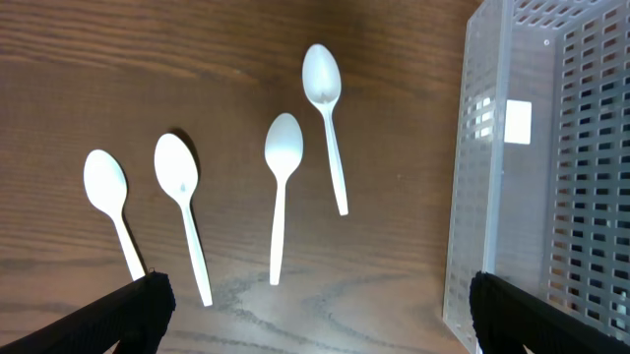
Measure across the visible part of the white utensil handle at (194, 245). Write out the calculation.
True size ≈ 9.9 cm
Edge pixels: (186, 206), (207, 305)
Size in the image = √((207 - 186)² + (305 - 206)²) = 101 px
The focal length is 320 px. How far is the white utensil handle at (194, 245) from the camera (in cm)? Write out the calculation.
Depth = focal length · true size / size in the image = 320 · 9.9 / 101 = 31.4 cm
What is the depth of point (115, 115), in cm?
31.1
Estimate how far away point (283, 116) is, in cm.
32.0
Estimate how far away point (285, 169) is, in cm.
31.5
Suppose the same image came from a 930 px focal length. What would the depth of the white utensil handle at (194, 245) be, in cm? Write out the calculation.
Depth = focal length · true size / size in the image = 930 · 9.9 / 101 = 91.2 cm
